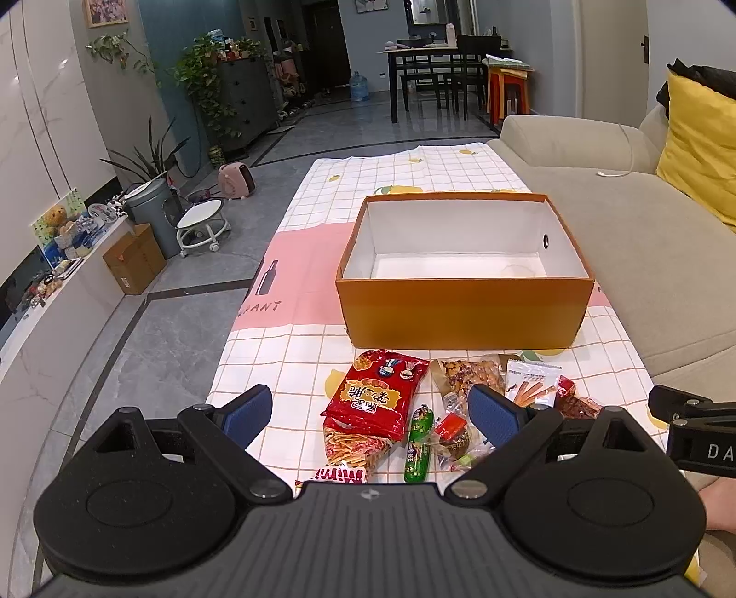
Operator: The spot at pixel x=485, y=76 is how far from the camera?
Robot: Roughly 96.3in from the viewpoint.
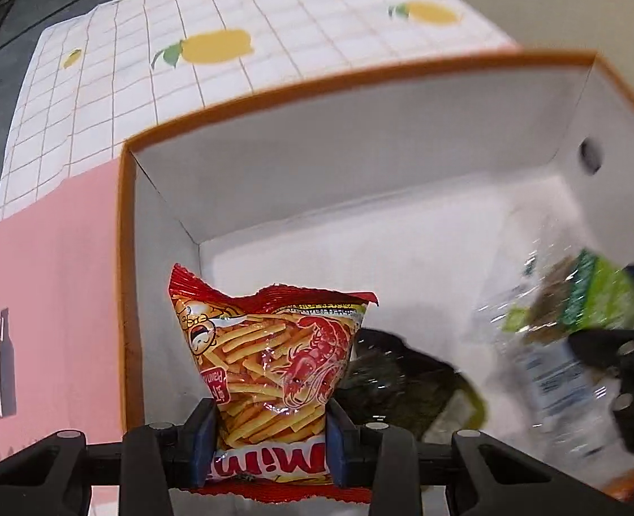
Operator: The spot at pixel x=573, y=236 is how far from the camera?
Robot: Roughly 10.6in from the viewpoint.
